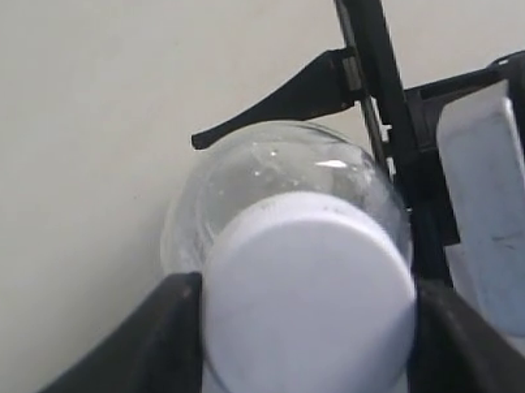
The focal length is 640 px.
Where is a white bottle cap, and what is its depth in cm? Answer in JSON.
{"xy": [310, 310], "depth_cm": 10.0}
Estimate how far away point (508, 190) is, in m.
0.164
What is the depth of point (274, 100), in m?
0.246
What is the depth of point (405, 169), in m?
0.222
